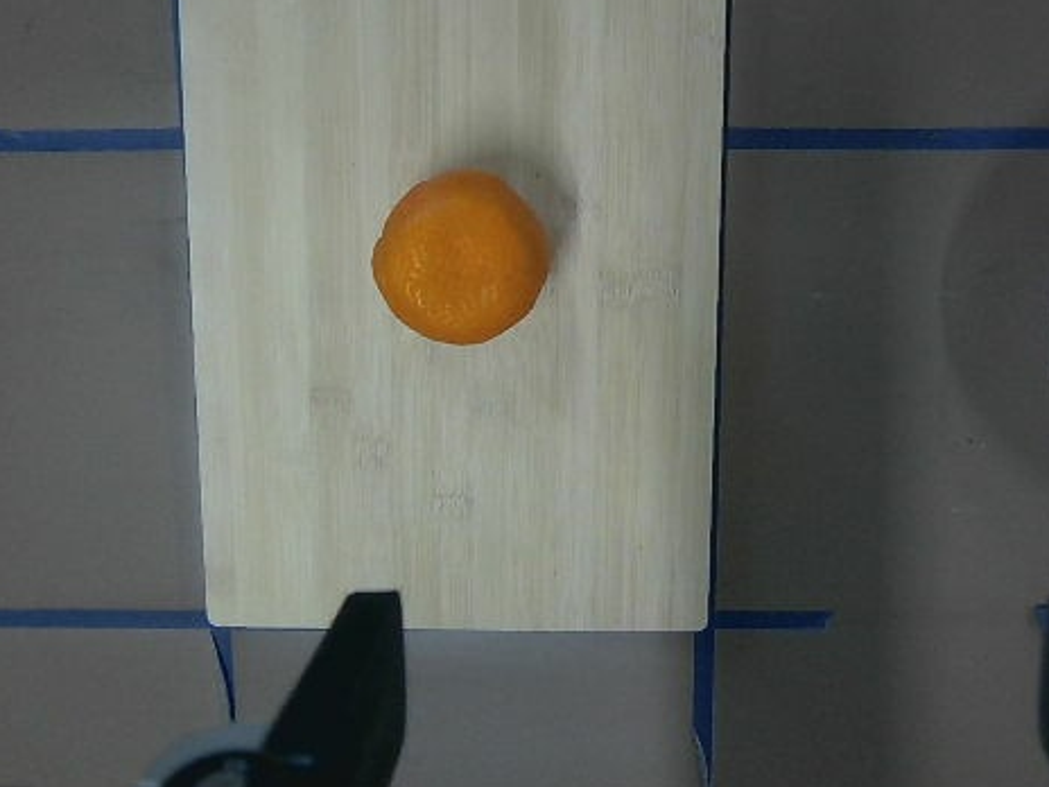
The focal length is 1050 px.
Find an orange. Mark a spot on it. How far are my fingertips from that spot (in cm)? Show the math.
Where the fingertips would meet: pixel (713, 633), depth ≈ 16.0 cm
Orange: pixel (462, 256), depth ≈ 42.0 cm
Forward = object depth - fingertip depth = 42.0 - 16.0 = 26.0 cm
Right of the fingertips ≈ -8.0 cm
Down from the fingertips ≈ -5.8 cm
Total distance = √(forward² + right² + down²) = √(26.0² + (-8.0)² + (-5.8)²) = 27.8 cm
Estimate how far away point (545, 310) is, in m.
0.492
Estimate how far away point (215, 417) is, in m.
0.500
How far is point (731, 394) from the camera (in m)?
0.507
